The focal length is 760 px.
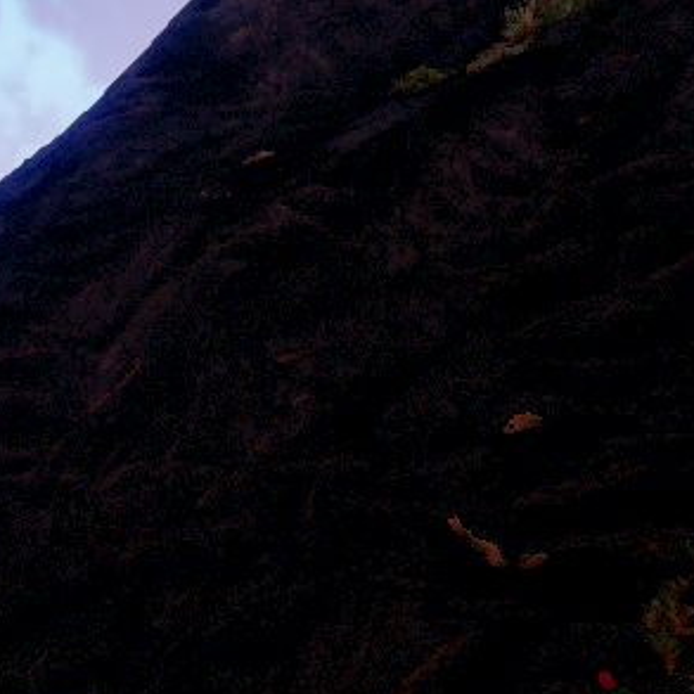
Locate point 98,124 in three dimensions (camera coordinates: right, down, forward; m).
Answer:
(-3.26, -2.89, 9.50)

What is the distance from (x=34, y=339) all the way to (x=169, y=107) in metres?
4.00

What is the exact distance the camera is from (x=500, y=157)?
20.6 feet

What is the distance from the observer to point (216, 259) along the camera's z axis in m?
6.31

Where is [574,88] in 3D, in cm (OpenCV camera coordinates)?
(184, -215, 646)

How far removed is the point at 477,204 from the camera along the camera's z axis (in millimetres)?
6069

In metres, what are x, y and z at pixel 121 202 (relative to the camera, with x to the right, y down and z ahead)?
(-2.46, -1.56, 7.94)

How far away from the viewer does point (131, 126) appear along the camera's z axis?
30.3 feet

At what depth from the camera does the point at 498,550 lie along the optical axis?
4.12 meters

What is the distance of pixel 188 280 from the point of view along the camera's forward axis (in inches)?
250

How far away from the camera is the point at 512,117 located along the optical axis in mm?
6455

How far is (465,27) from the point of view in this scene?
930cm

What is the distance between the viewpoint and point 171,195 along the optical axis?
7.76 meters
